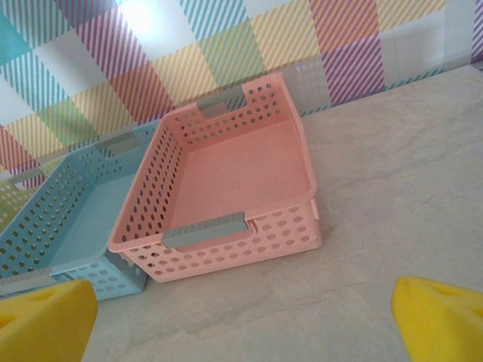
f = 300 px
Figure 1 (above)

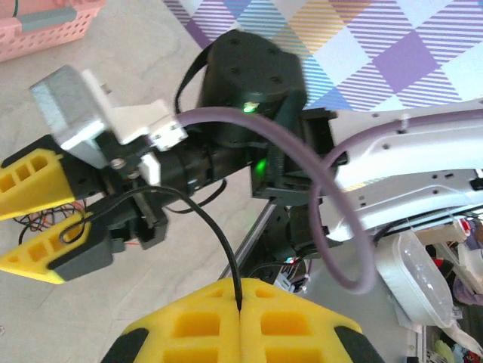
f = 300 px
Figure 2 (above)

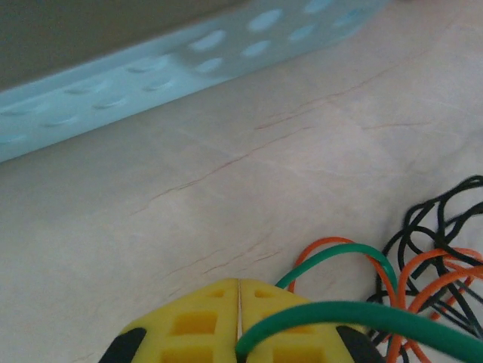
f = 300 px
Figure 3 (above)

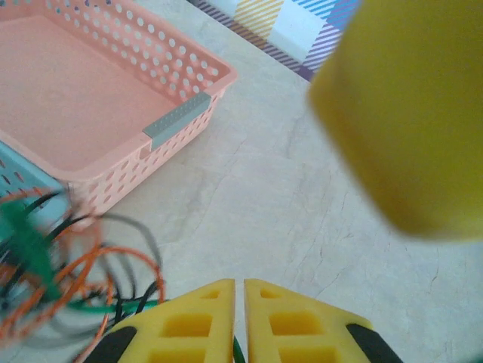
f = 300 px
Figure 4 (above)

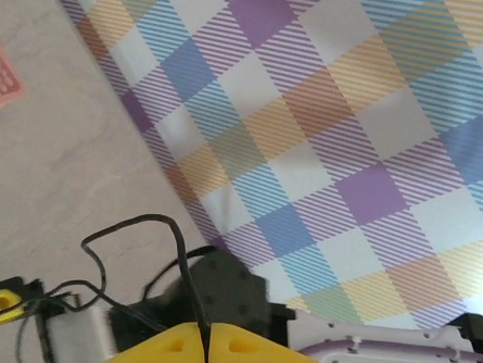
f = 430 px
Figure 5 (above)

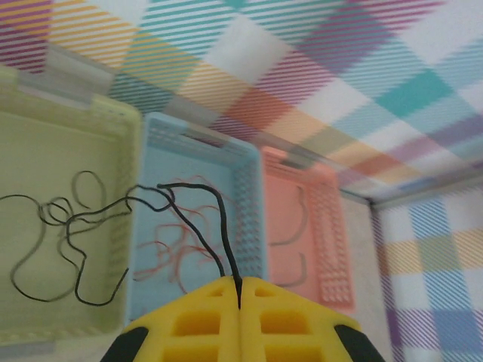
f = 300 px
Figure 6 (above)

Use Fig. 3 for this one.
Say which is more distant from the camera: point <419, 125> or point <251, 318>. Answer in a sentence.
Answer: The farther one is point <419, 125>.
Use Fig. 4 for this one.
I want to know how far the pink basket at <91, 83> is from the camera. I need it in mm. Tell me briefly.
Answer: Roughly 337 millimetres.
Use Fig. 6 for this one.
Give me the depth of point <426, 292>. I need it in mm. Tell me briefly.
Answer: 738 millimetres from the camera.
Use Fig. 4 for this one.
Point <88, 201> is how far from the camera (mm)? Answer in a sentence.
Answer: I'd estimate 205 millimetres.
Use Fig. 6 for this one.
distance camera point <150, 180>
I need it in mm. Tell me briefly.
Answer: Close to 473 millimetres.
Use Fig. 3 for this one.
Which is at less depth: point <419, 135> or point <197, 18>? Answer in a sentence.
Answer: The closer one is point <197, 18>.
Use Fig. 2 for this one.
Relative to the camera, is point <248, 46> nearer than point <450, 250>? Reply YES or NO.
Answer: YES
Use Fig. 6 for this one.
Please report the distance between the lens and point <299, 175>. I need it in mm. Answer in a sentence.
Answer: It's roughly 646 millimetres from the lens.
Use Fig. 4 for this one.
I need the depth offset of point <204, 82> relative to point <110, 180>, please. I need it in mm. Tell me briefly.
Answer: Estimated 114 millimetres.
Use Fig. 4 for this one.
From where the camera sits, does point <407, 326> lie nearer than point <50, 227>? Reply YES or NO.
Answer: NO
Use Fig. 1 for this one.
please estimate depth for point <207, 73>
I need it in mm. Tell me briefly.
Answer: 495 millimetres or so.
